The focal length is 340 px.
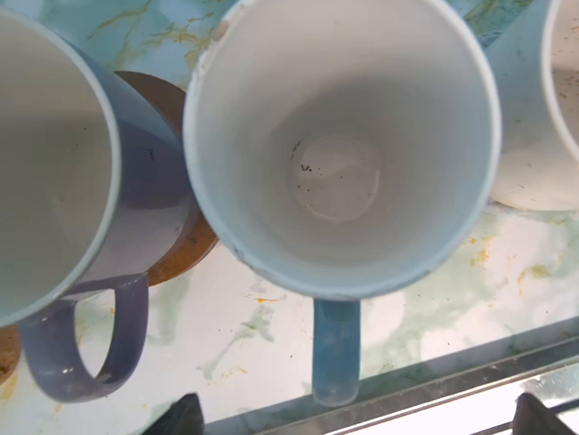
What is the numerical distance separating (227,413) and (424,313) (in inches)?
5.01

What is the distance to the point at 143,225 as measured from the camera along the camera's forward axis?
12.8 centimetres

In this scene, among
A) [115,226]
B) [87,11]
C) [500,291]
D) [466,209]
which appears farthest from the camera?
[87,11]

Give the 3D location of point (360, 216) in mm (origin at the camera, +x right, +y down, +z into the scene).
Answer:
(40, -1, 180)

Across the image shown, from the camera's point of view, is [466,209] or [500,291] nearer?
[466,209]

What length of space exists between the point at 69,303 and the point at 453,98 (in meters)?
0.136

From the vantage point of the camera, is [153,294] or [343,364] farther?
[153,294]

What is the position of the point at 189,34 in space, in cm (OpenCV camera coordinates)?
(-5.4, -9.8, 20.9)

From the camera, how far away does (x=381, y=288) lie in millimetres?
83

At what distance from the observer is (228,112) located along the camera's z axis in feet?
0.340

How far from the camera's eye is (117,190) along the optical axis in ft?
0.357

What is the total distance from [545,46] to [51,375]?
0.186m

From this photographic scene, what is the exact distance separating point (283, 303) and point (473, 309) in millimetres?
116

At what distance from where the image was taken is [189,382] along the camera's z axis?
0.208m

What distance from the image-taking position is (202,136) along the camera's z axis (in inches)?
3.57

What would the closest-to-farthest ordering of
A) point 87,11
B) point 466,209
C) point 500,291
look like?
1. point 466,209
2. point 500,291
3. point 87,11

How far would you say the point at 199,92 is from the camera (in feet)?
0.289

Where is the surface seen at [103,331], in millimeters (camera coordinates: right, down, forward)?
(-100, 59, 214)

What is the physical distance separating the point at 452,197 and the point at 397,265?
2.6cm

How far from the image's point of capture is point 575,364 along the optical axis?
181mm

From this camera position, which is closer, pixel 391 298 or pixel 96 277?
pixel 96 277

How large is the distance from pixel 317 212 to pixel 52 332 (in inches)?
4.57

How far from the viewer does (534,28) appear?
9.8cm
